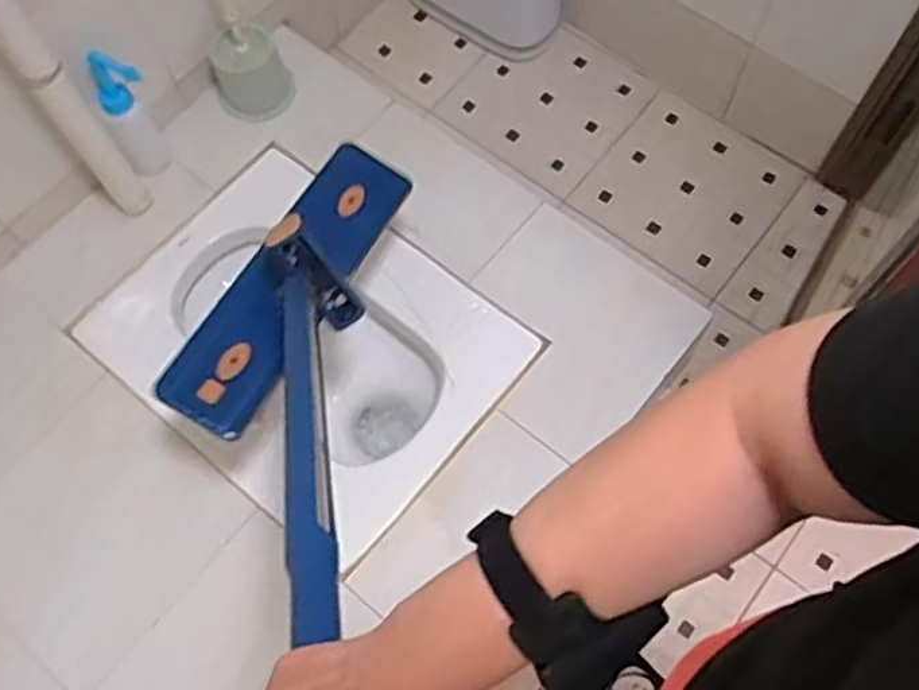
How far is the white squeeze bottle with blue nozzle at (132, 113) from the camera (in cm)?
122.0
